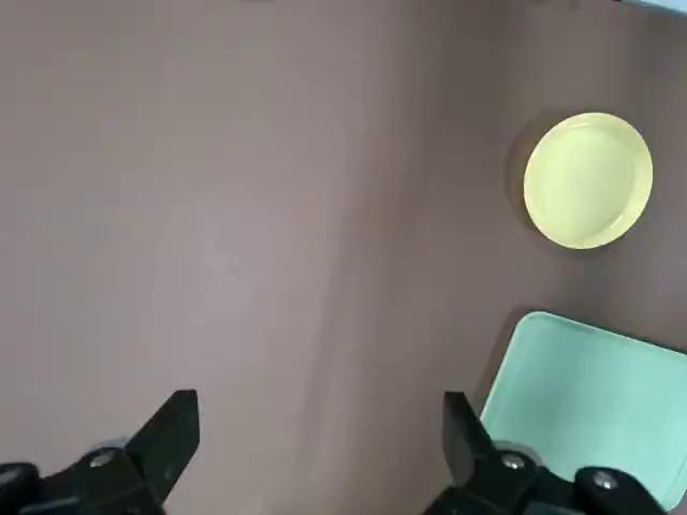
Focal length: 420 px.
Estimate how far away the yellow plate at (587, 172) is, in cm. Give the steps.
Real size ≈ 18.7 cm
Opposite edges: (588, 113), (588, 248)
Apparent size = 248 − 113 = 135 px
Distance = focal length × real size / apparent size = 420 × 18.7 / 135 = 58.2 cm
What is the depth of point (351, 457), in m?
0.64
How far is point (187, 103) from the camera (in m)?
0.54
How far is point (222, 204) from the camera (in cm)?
56.5
